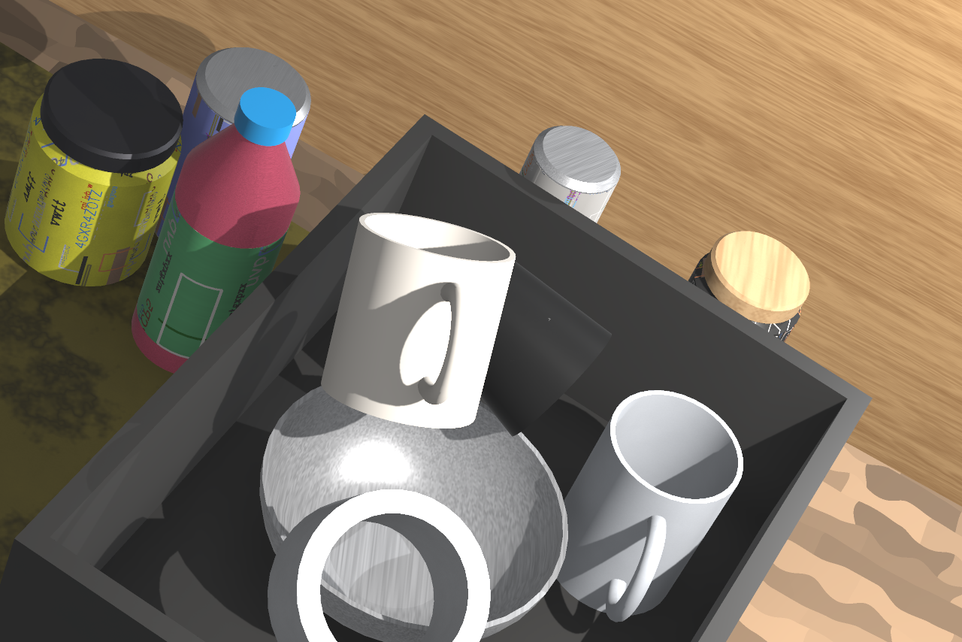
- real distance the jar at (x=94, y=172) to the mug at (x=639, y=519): 1.1 ft
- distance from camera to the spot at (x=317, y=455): 4.4 ft
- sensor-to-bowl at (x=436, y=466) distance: 4.5 ft
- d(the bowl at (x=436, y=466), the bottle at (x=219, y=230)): 0.6 ft
